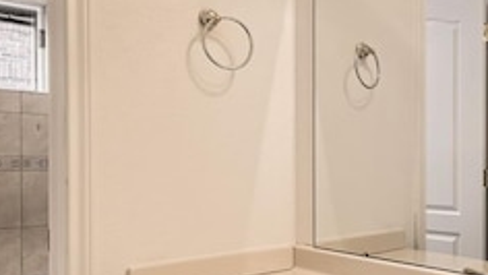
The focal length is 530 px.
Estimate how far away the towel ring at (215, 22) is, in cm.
142.9
